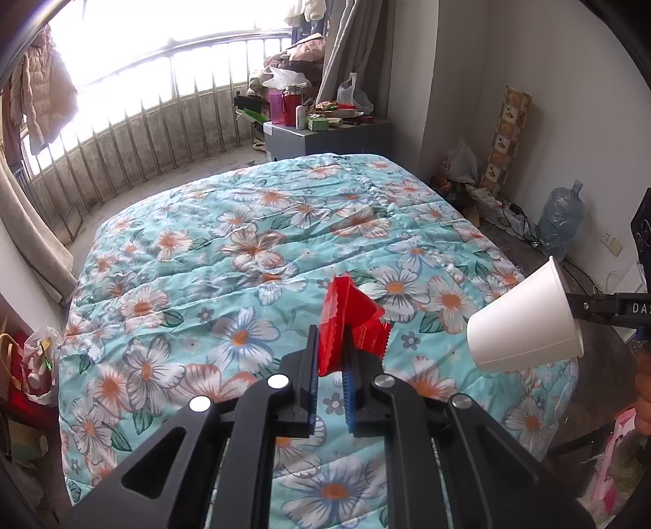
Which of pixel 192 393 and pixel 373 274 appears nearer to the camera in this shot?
pixel 192 393

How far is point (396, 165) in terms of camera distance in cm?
48.3

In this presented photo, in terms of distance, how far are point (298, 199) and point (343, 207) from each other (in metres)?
0.067

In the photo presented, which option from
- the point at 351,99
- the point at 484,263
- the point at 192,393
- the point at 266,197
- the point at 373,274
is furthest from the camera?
the point at 351,99

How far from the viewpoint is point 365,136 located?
1.030m

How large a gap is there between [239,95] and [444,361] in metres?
1.834

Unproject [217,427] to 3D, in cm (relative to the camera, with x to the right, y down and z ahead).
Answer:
(-3.4, 4.9, 6.3)

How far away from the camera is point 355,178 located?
405 mm

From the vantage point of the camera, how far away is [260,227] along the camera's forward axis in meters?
0.303

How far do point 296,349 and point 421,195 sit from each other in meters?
0.333

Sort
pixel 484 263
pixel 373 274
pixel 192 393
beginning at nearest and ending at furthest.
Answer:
pixel 192 393
pixel 373 274
pixel 484 263

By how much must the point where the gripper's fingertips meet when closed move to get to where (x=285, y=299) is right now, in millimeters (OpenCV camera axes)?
(-37, -11, 103)

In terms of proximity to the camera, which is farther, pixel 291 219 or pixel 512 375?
pixel 291 219

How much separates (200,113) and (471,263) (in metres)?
2.184

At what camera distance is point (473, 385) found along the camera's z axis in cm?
17.4

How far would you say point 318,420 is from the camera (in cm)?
15.9

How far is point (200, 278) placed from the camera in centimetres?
24.8

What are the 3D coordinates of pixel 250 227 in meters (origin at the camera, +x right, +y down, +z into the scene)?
(-0.096, -0.059, 0.306)

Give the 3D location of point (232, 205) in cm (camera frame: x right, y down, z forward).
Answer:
(-13.4, -10.0, 33.6)

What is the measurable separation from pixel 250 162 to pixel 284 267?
5.609 feet

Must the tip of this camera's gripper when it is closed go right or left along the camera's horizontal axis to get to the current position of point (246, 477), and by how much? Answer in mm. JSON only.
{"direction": "left", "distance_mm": 18}

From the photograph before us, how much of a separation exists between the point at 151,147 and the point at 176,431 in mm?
2247

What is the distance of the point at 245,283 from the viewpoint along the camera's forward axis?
0.247 metres

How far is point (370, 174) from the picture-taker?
435mm

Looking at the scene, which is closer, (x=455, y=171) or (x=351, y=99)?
(x=351, y=99)

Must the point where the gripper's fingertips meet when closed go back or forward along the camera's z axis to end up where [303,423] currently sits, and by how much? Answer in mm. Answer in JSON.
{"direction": "back", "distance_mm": 64}

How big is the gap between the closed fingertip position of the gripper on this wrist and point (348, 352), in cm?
4.0
